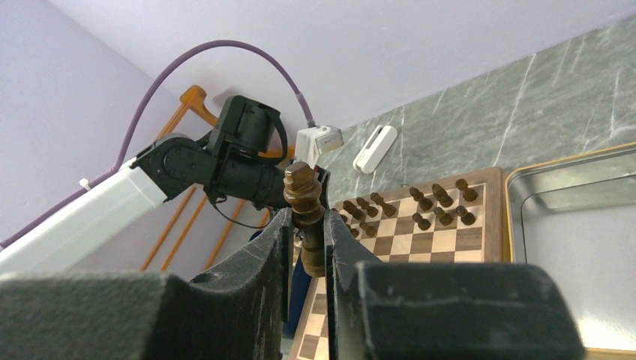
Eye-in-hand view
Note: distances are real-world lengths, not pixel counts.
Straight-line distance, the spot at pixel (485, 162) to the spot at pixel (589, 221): 15.2cm.
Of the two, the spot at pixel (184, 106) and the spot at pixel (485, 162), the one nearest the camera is the spot at pixel (485, 162).
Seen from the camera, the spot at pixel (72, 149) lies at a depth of 71.4cm.
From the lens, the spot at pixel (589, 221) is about 32.6cm away.
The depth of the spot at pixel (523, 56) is 52.3cm.
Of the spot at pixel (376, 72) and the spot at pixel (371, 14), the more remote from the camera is the spot at pixel (376, 72).
